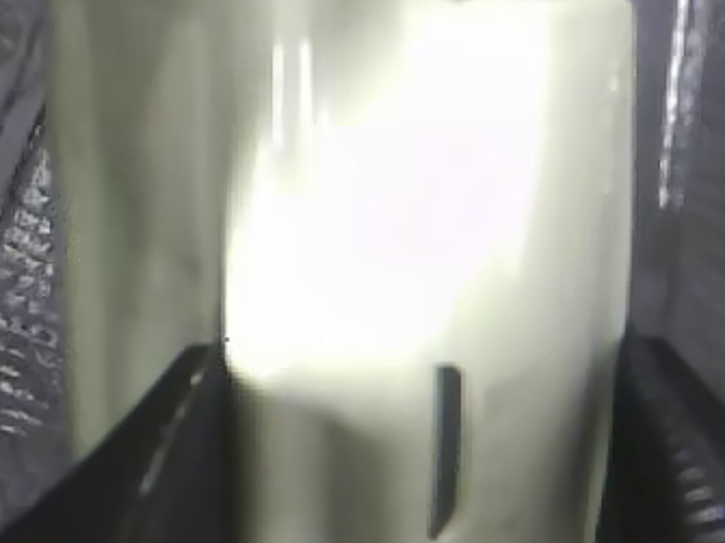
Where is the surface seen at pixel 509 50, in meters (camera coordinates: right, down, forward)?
(0.012, -0.018, 0.087)

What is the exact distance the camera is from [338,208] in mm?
94

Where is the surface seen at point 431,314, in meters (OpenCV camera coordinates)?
(0.006, 0.004, 0.094)

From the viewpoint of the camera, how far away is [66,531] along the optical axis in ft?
0.272

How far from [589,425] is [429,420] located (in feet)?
0.064

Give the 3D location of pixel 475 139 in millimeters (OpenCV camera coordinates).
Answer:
(10, -11, 90)

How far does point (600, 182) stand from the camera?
0.097m

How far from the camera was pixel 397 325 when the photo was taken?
95mm

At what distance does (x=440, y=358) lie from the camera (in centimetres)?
9.5

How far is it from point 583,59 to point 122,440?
0.171 ft

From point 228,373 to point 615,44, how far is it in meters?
0.050

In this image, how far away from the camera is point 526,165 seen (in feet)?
0.298

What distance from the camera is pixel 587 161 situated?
0.309 ft

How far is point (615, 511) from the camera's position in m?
0.108

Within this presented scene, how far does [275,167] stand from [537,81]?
2.5 centimetres

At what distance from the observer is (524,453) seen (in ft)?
0.331

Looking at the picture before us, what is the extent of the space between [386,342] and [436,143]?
1.9 centimetres

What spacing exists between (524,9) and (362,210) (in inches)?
0.88
